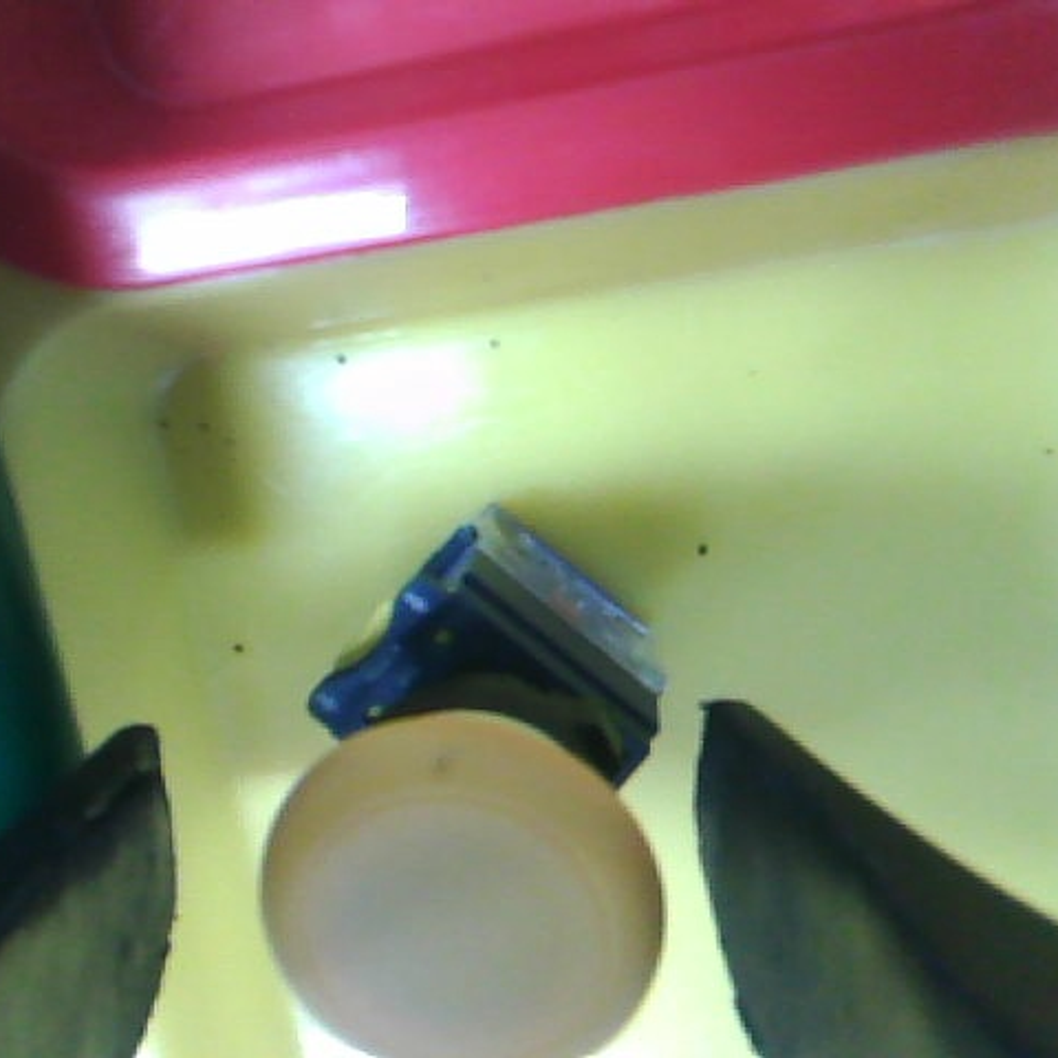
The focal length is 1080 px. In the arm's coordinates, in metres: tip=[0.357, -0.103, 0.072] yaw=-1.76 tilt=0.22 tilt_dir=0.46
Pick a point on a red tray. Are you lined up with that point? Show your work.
Red tray: at (113, 142)
Spot straight below the gripper: (450, 801)
Gap right in the picture ≈ -0.045 m
Gap up in the picture ≈ 0.074 m
Picture right, in the arm's axes = (cos(yaw), sin(yaw)) = (cos(-1.76), sin(-1.76)) = (-0.188, -0.982)
Picture up, in the arm's axes = (-sin(yaw), cos(yaw)) = (0.982, -0.188)
Move = gap right · picture right + gap up · picture up = -0.045 · (-0.188, -0.982) + 0.074 · (0.982, -0.188) = (0.081, 0.030) m
Goal = tip + move = (0.357, -0.103) + (0.081, 0.030) = (0.438, -0.073) m
Distance to move = √(0.081² + 0.030²) = 0.086 m
Lined up (within 0.02 m)? 0.086 ≥ 0.02, so no
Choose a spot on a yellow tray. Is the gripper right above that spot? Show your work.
Yellow tray: at (818, 413)
Spot straight below the gripper: (450, 801)
Gap right in the picture ≈ 0.047 m
Gap up in the picture ≈ 0.035 m
Picture right, in the arm's axes = (cos(yaw), sin(yaw)) = (cos(-1.76), sin(-1.76)) = (-0.188, -0.982)
Picture up, in the arm's axes = (-sin(yaw), cos(yaw)) = (0.982, -0.188)
Move = gap right · picture right + gap up · picture up = 0.047 · (-0.188, -0.982) + 0.035 · (0.982, -0.188) = (0.026, -0.053) m
Goal = tip + move = (0.357, -0.103) + (0.026, -0.053) = (0.383, -0.156) m
Distance to move = √(0.026² + (-0.053)²) = 0.059 m
Lined up (within 0.02 m)? 0.059 ≥ 0.02, so no
